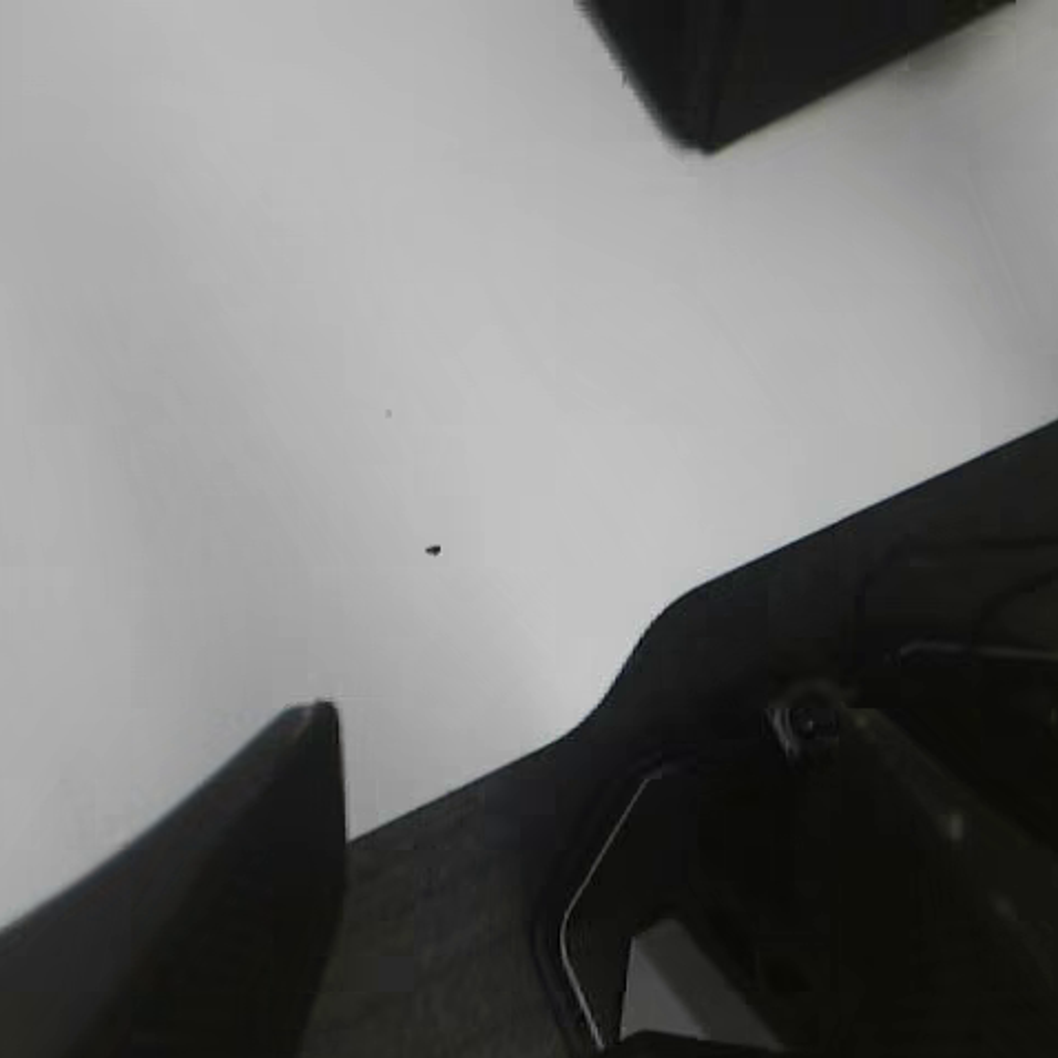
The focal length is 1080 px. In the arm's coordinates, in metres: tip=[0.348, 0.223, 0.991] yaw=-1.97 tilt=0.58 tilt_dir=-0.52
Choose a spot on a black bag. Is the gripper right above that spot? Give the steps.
Black bag: pixel (778, 54)
Where the gripper would land: (512, 759)
Offset right in the picture ≈ 0.081 m
Offset up in the picture ≈ 0.227 m
Picture right, in the arm's axes = (cos(yaw), sin(yaw)) = (cos(-1.97), sin(-1.97)) = (-0.389, -0.921)
Picture up, in the arm's axes = (-sin(yaw), cos(yaw)) = (0.921, -0.389)
Move = offset right × picture right + offset up × picture up = 0.081 × (-0.389, -0.921) + 0.227 × (0.921, -0.389) = (0.178, -0.163) m
Goal = tip + move = (0.348, 0.223) + (0.178, -0.163) = (0.526, 0.060) m
Distance to move = √(0.178² + (-0.163)²) = 0.241 m
Lined up (within 0.02 m)? 0.241 ≥ 0.02, so no
